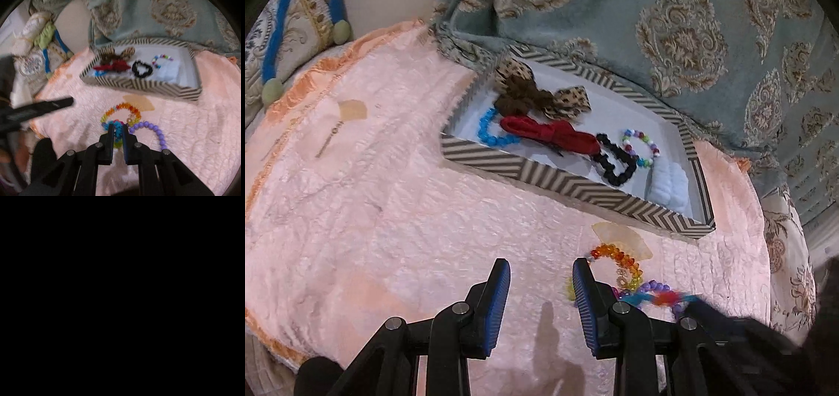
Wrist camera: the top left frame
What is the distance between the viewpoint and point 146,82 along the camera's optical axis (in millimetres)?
167

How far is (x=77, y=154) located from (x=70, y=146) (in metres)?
0.137

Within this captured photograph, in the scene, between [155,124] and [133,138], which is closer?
[133,138]

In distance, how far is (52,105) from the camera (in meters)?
0.105

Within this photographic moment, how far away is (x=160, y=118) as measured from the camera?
150 millimetres

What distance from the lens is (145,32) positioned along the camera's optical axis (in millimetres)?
287

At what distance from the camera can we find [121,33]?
35.0cm

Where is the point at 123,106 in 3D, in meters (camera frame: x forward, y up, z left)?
(0.192, -0.006, -0.015)

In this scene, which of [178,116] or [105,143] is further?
[178,116]

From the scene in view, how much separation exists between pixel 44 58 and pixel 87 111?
745mm

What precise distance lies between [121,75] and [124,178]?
24.1 centimetres

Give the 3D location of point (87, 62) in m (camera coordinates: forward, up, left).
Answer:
(0.415, 0.205, 0.148)

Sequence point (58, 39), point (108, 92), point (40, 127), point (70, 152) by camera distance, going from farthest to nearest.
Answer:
1. point (58, 39)
2. point (40, 127)
3. point (108, 92)
4. point (70, 152)

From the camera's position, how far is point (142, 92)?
0.197 m

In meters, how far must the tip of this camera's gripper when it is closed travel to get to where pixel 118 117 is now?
0.053

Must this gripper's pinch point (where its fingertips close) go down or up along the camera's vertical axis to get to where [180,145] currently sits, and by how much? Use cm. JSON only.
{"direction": "down", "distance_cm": 3.0}

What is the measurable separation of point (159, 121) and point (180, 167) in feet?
0.353

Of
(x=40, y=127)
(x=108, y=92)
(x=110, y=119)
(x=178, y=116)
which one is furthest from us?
(x=40, y=127)

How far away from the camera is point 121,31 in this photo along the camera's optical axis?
34.2 centimetres

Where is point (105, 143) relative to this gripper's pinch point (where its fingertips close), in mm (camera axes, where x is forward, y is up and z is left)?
(-46, -3, 12)

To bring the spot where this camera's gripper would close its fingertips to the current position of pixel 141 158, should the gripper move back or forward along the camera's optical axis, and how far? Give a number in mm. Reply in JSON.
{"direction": "back", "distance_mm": 67}

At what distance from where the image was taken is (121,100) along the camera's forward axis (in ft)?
0.666

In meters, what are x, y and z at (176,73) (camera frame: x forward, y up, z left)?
(0.147, 0.057, -0.118)

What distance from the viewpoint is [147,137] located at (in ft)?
0.452

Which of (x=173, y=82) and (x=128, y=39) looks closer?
(x=173, y=82)

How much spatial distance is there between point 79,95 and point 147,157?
25.3 cm

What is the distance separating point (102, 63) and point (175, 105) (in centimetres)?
25.3
